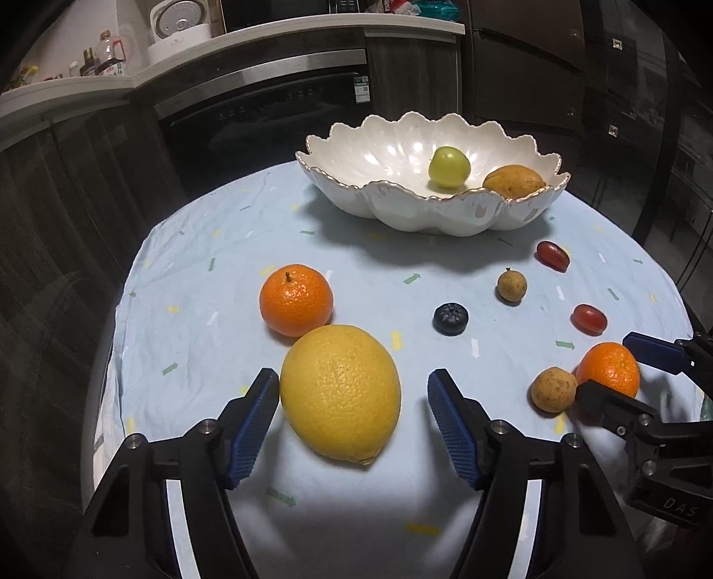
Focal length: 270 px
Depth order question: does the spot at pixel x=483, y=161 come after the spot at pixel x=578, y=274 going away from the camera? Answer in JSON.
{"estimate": true}

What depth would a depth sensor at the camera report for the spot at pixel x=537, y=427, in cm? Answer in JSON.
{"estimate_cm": 11.1}

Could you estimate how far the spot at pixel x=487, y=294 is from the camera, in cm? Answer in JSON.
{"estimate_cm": 18.0}

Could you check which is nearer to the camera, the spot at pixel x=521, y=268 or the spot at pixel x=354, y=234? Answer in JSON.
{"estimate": "spot at pixel x=521, y=268"}

